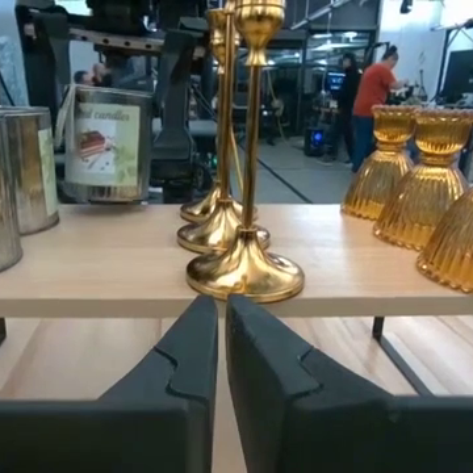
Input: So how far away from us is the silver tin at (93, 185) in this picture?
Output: around 13.7 in
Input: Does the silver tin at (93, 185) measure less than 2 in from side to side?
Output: no
